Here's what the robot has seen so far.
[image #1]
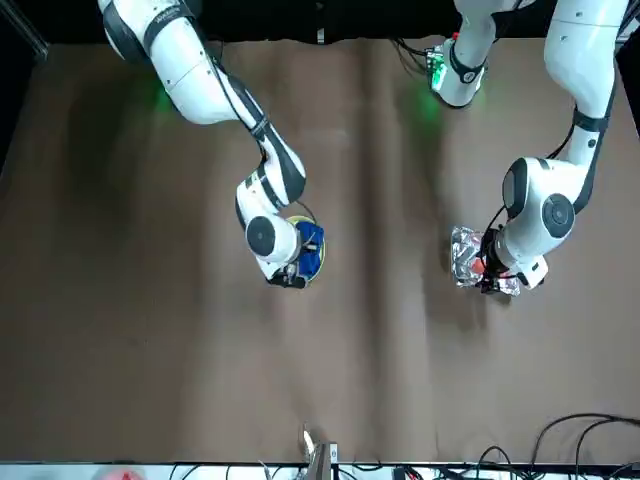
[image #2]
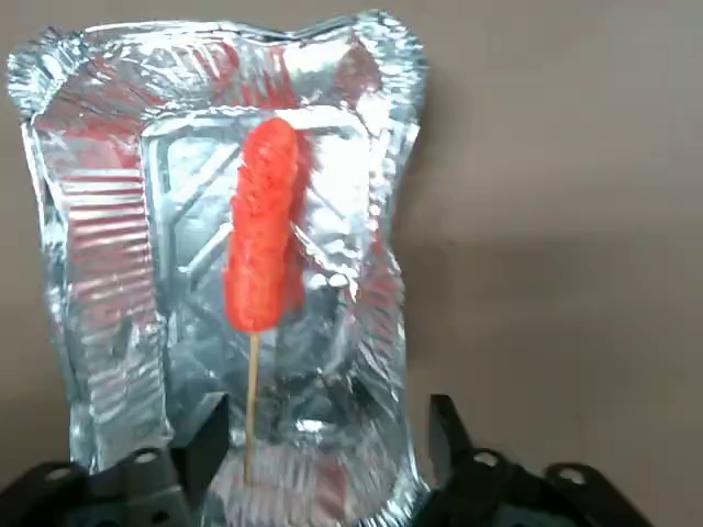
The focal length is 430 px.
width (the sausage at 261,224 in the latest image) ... 2.5 cm
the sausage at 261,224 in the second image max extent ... 9.8 cm
